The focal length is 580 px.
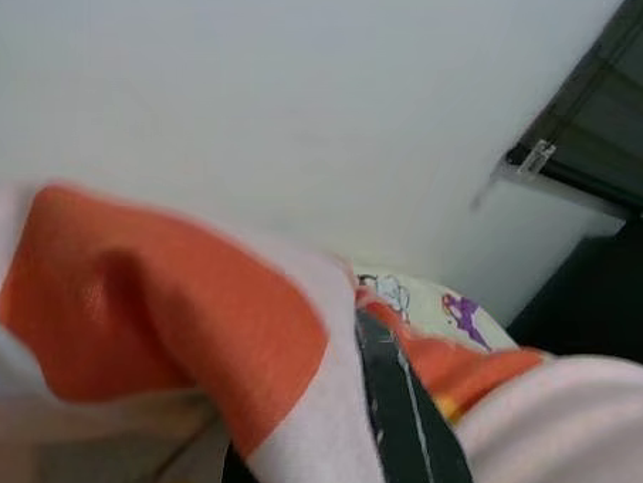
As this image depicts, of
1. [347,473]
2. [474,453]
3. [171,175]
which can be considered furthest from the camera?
[171,175]

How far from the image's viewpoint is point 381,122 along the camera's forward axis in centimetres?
89.6

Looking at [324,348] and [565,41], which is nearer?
[324,348]

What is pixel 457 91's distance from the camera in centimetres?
93.0

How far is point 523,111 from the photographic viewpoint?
104.1 cm

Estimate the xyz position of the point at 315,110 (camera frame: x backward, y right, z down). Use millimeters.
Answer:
(-825, -9, -189)

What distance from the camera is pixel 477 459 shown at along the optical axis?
10.6cm

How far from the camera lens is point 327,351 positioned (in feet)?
0.24

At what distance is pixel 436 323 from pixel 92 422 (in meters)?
0.98

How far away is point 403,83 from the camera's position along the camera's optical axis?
86.7 cm

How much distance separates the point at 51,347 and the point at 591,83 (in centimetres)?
113.2

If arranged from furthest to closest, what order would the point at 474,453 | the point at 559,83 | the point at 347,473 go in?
the point at 559,83 → the point at 474,453 → the point at 347,473

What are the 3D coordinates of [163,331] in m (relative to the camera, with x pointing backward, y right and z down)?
(-0.071, -0.020, 0.011)

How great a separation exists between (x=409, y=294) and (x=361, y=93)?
0.38 m

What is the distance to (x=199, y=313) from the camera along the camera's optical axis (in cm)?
7.0

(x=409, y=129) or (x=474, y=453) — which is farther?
(x=409, y=129)

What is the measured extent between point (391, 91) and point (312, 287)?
32.27 inches

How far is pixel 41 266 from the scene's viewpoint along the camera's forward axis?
0.08 meters

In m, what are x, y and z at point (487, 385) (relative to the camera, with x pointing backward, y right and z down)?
(-0.118, 0.033, 0.029)

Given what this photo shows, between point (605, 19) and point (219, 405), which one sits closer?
point (219, 405)

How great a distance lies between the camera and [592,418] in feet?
0.34

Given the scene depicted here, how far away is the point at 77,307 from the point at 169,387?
1.7 cm
